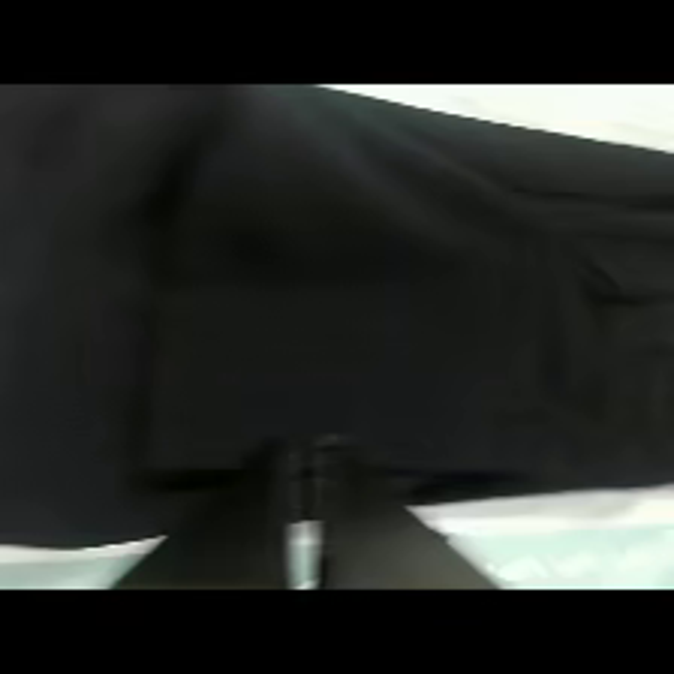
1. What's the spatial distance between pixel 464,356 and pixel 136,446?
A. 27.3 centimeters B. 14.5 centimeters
B
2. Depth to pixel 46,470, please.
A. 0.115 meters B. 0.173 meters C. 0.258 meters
C
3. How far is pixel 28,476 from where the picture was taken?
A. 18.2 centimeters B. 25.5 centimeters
B
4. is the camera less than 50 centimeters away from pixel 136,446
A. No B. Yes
B
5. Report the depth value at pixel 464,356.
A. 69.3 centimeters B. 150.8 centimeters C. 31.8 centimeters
C
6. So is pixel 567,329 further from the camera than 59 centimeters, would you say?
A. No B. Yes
A
